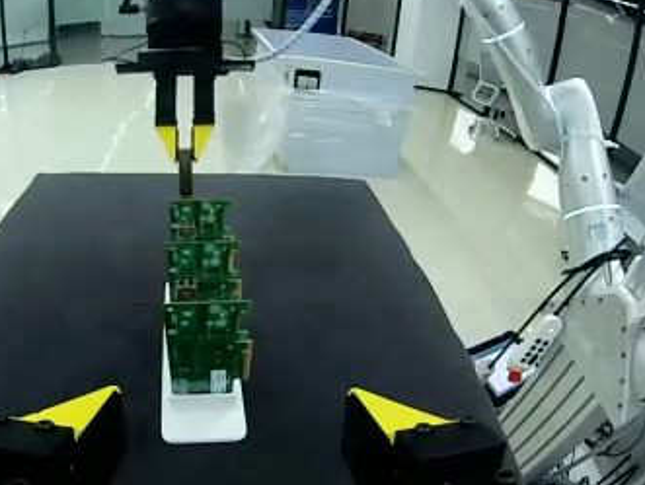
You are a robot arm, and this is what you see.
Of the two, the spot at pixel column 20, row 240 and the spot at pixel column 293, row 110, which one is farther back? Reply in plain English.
The spot at pixel column 293, row 110 sits farther back.
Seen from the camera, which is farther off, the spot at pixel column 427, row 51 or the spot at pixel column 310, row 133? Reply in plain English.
It would be the spot at pixel column 427, row 51.
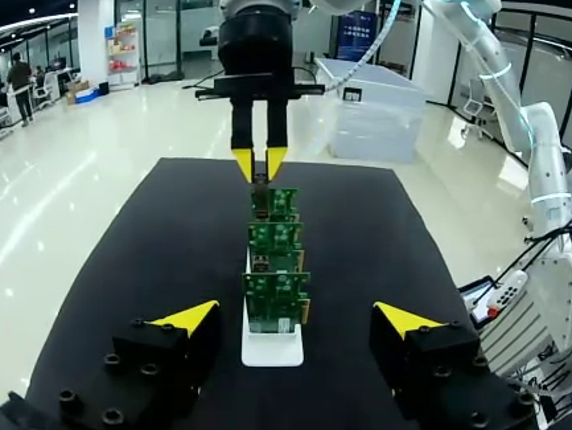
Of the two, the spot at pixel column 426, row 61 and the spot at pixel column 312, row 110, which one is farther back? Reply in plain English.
The spot at pixel column 426, row 61 sits farther back.
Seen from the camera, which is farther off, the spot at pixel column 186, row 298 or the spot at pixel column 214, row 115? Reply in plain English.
It would be the spot at pixel column 214, row 115.
